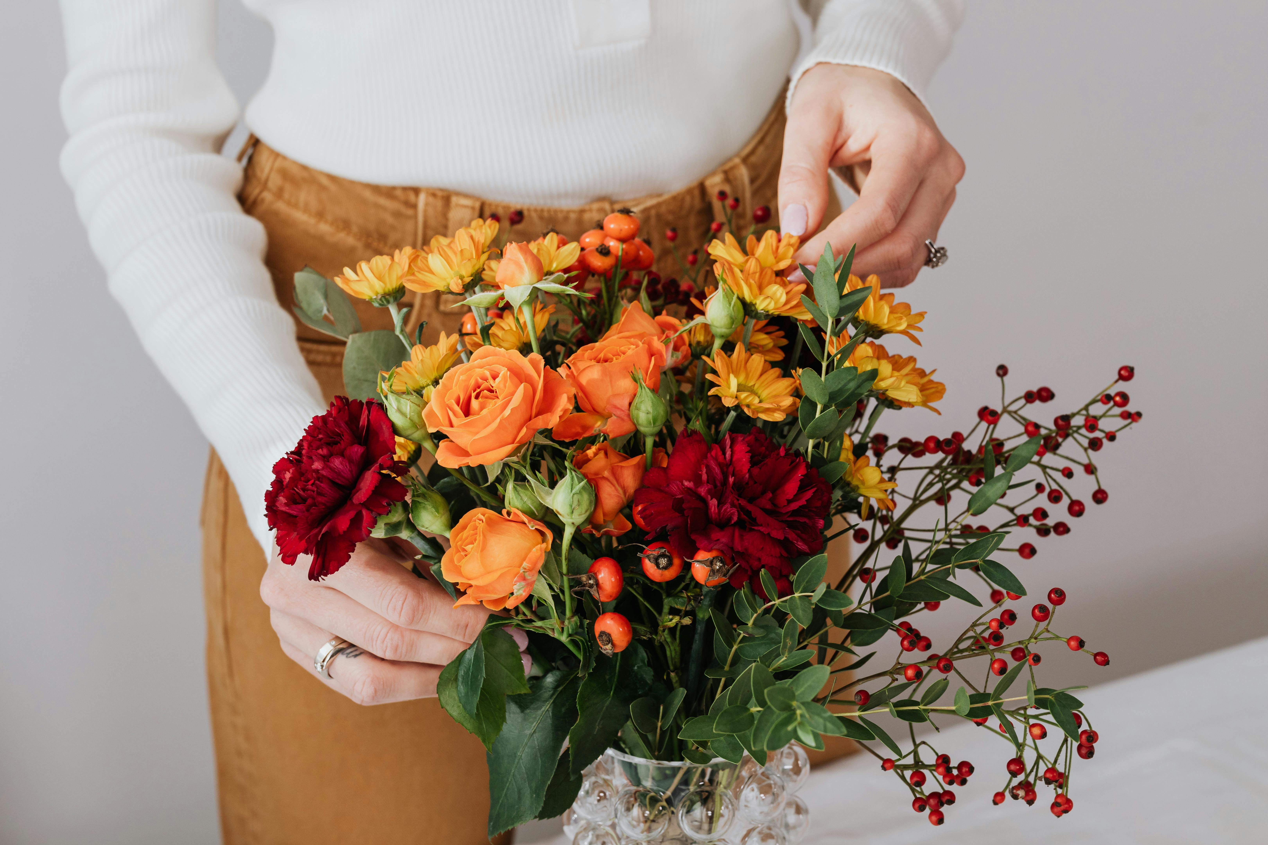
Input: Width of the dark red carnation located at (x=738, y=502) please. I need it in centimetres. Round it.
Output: 7 centimetres.
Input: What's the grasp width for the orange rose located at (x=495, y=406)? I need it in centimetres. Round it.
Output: 5 centimetres.
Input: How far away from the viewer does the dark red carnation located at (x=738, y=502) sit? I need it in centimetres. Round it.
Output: 41 centimetres.
